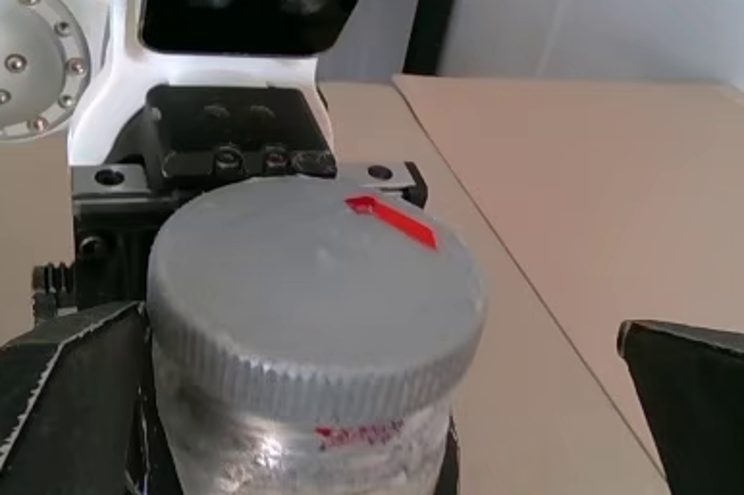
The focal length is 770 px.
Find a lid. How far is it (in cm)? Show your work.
Pixel: (315, 299)
Opposite edges: (149, 301), (484, 301)
Span in the image = 484 - 149 = 335 px
Actual span ≈ 4.6 cm
Depth = focal length * actual span / span in the image = 770 * 4.6 / 335 = 10.6 cm
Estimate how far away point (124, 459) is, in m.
0.092
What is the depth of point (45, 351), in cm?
7.5
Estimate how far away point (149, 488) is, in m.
0.110
